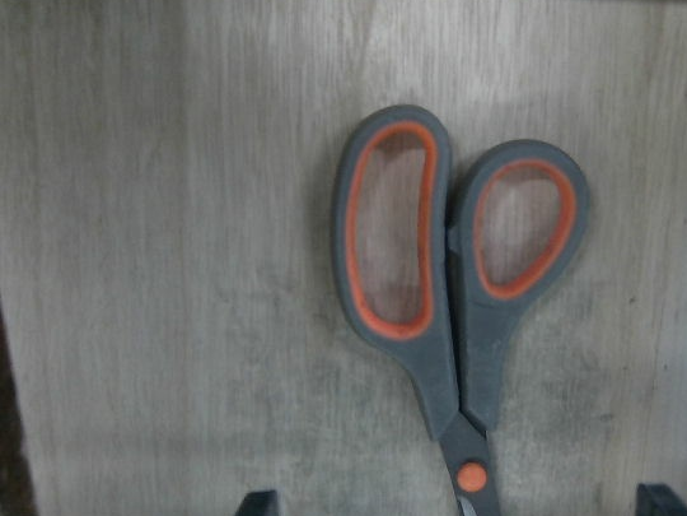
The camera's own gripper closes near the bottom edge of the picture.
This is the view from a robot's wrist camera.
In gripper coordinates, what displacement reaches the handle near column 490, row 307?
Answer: Right: 13 mm, up: 50 mm and forward: 27 mm
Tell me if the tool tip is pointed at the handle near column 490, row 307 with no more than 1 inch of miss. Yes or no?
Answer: No
